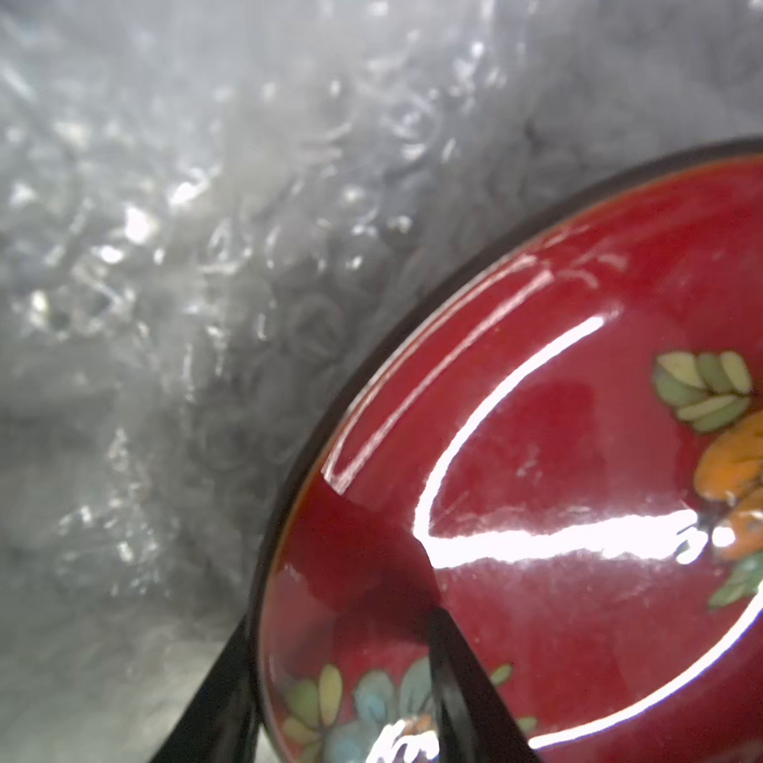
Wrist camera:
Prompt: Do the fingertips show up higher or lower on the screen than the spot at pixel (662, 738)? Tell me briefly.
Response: The fingertips are higher in the camera image.

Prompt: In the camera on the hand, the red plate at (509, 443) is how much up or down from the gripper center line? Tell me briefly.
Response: 0.039 m up.

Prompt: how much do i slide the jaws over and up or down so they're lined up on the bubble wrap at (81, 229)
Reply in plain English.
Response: Needs 0.032 m left and 0.081 m up to point at the bubble wrap.

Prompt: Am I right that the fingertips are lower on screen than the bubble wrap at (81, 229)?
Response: Yes.

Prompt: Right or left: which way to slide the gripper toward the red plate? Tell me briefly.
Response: Looks like right.

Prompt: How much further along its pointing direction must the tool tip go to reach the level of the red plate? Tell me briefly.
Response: About 0.012 m along the axis.

